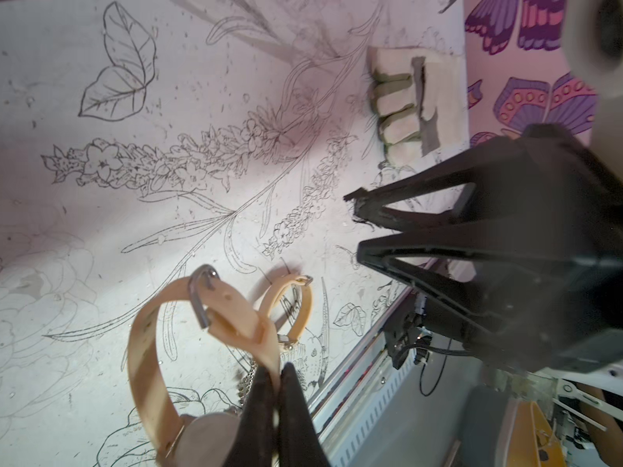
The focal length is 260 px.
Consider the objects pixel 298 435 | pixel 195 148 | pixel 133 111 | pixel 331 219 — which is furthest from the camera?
pixel 331 219

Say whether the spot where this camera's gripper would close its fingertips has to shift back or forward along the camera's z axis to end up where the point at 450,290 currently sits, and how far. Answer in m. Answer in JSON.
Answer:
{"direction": "forward", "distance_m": 0.053}

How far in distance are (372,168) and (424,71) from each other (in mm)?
164

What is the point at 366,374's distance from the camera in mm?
365

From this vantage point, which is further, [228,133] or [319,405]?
[228,133]

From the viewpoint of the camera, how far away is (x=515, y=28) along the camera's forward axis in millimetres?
482

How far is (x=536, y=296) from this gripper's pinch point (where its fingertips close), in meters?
0.112

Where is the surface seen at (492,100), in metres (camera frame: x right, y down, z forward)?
(0.335, -0.236, 0.541)

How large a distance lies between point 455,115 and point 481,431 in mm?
617

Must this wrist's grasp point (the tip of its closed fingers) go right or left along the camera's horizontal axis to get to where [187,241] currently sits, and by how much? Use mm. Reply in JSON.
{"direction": "left", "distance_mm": 77}

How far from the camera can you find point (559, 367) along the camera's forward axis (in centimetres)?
13.7

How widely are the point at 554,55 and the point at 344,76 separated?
0.411 metres

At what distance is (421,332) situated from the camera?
1.501ft

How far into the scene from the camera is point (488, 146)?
0.150 metres

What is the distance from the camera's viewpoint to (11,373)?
118 mm

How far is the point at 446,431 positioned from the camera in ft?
1.979

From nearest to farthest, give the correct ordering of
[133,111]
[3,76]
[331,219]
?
[3,76] → [133,111] → [331,219]

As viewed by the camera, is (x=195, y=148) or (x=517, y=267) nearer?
(x=517, y=267)

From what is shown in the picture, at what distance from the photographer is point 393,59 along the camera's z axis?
13.00 inches

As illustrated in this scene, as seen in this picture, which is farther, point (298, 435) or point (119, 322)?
point (119, 322)

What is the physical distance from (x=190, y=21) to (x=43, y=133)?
0.114 meters

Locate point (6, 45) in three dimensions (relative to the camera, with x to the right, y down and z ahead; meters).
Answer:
(-0.148, -0.085, 0.106)

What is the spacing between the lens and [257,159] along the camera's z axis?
0.705 ft

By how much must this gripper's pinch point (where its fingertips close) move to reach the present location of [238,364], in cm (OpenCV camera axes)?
(-5.1, 5.6, 12.6)

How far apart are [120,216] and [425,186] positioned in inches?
7.05

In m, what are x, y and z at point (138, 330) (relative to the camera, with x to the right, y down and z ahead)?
(-0.059, 0.031, 0.083)

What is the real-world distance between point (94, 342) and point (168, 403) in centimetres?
8.9
